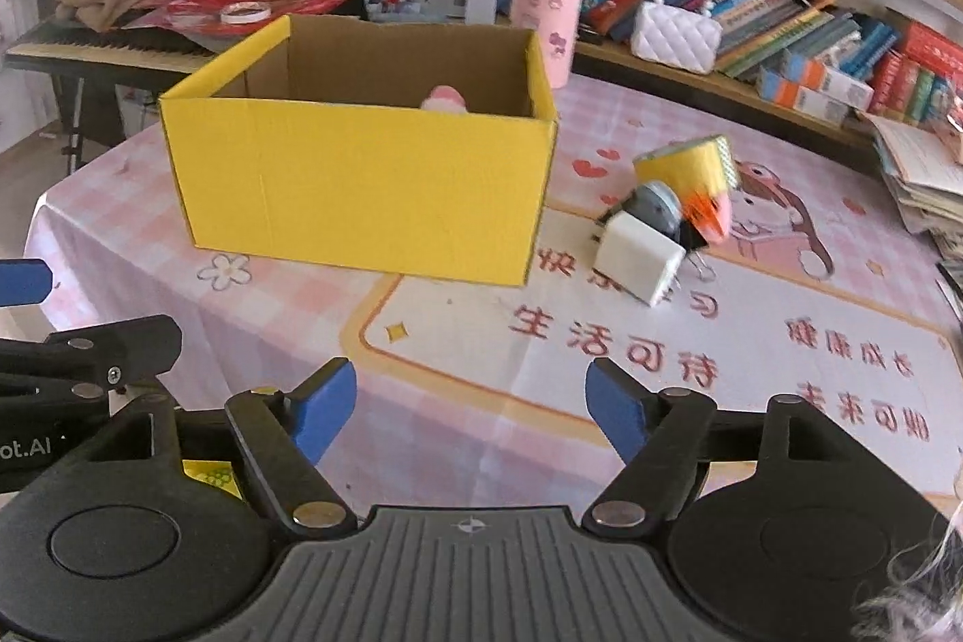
the white block at (635, 256) width, estimated: 5.6 centimetres.
the white block at (635, 256) camera range: 32.1 centimetres.
the yellow cardboard box depth value: 28.0 centimetres.
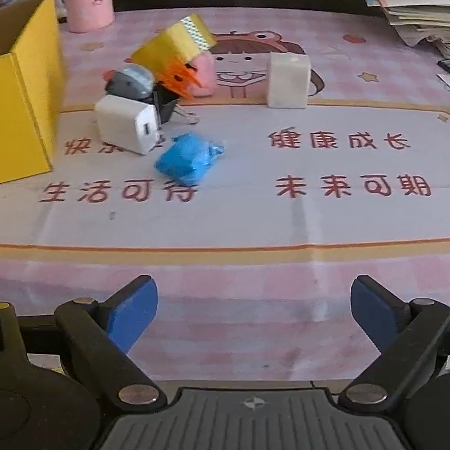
the blue toy at (186, 162) width, estimated: 3.5 centimetres.
the blue toy at (186, 162) camera range: 29.7 centimetres.
the white block at (290, 70) depth value: 36.6 centimetres.
